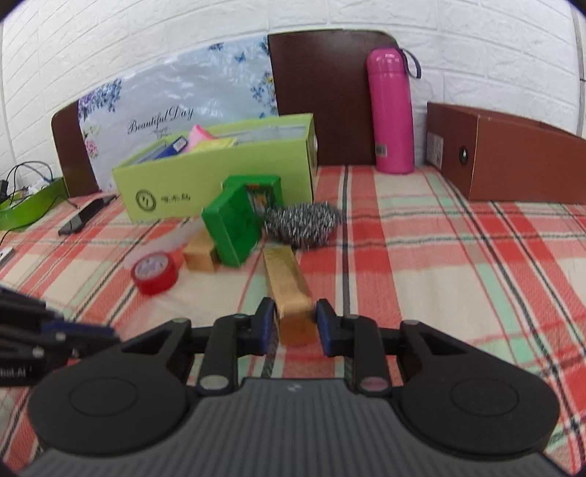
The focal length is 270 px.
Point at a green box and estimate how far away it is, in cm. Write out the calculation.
Pixel: (230, 221)
Edge pixels: (220, 195), (246, 257)
Size in pixels = √((246 − 220)² + (257 − 195)²) = 67 px
True size ≈ 6.5 cm
Distance = focal length × true size / size in pixels = 270 × 6.5 / 67 = 26.2 cm
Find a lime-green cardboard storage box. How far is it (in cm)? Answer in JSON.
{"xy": [175, 186], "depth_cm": 31.8}
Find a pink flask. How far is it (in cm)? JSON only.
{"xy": [387, 66], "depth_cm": 31.3}
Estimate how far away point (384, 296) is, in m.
0.200
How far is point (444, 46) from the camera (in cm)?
32.9
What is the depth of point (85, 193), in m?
0.567
